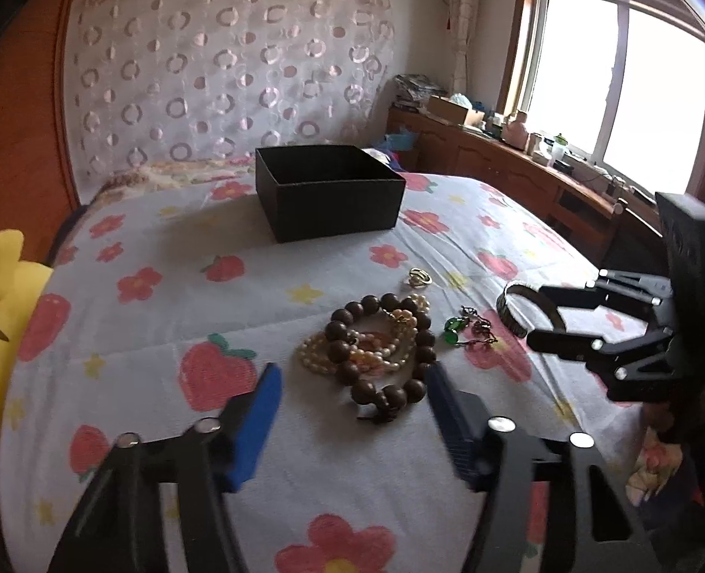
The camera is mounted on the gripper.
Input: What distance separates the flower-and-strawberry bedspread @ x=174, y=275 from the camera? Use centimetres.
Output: About 21.0cm.
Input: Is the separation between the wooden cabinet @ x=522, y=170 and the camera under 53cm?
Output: No.
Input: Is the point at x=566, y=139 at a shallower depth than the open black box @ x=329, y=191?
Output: No.
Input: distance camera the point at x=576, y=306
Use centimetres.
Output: About 18.3cm.
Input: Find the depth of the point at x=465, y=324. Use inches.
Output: About 8.2in.
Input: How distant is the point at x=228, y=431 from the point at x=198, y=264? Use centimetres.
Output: About 19.0cm.
